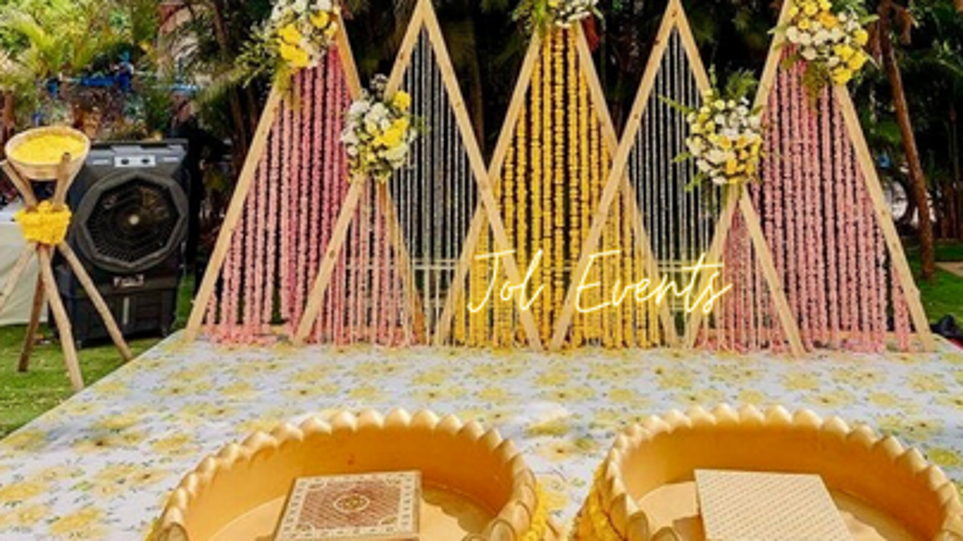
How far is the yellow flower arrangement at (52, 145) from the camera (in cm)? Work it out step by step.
Edges: (5, 147), (89, 147)
Physical size ~ 43.4 cm
Size in pixels = 89 - 5 = 84 px
Focal length ~ 750 px
Depth = focal length * physical size / size in pixels = 750 * 43.4 / 84 = 387.5 cm
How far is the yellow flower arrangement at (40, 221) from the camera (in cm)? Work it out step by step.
Edges: (15, 219), (71, 219)
Physical size ~ 27.8 cm
Size in pixels = 71 - 15 = 56 px
Depth = focal length * physical size / size in pixels = 750 * 27.8 / 56 = 372.3 cm
